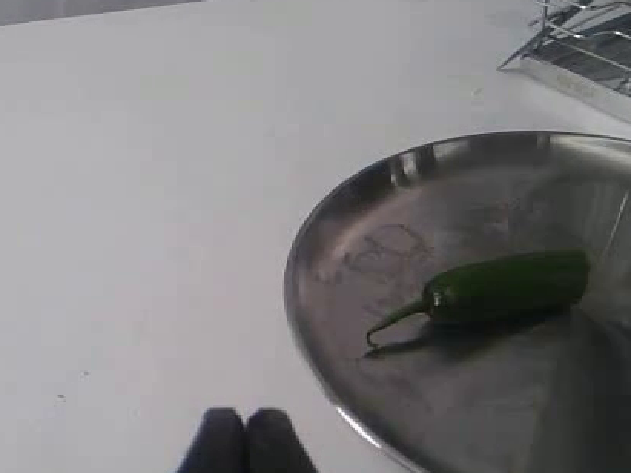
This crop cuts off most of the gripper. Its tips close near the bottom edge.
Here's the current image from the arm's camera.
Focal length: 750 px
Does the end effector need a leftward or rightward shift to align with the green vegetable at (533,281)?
I'm going with right.
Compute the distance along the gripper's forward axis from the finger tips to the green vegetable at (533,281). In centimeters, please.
Approx. 20.5 centimeters.
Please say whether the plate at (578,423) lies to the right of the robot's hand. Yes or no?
yes
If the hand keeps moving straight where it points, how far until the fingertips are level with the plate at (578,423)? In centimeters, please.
The plate at (578,423): 14.8 centimeters.
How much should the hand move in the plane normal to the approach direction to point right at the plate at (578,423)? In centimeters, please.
To center the plate at (578,423) on the tool axis, the gripper moves 12.8 centimeters right and 8.7 centimeters down.
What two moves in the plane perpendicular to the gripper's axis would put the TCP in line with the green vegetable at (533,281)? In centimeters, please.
It's 12.7 centimeters right and 5.2 centimeters down in the gripper's frame.
